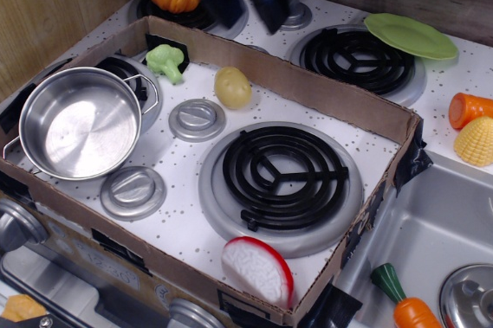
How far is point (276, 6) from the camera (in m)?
0.404
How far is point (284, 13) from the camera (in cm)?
41.2
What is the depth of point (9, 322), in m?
0.258
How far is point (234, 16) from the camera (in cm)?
45.2
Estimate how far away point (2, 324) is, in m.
0.258
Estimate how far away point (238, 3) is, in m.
0.452
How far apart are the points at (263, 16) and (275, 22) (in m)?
0.010
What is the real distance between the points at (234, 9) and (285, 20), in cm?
5.7
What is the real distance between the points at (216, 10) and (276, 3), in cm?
5.9
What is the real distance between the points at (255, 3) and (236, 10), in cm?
6.4
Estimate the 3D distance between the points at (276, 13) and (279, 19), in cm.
0.6
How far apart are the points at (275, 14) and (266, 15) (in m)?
0.012
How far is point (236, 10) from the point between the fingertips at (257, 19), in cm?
2.7
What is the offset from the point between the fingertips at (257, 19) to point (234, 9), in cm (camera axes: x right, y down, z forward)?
-2.0, -1.2, 1.5
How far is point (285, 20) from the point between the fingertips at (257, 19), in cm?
3.1
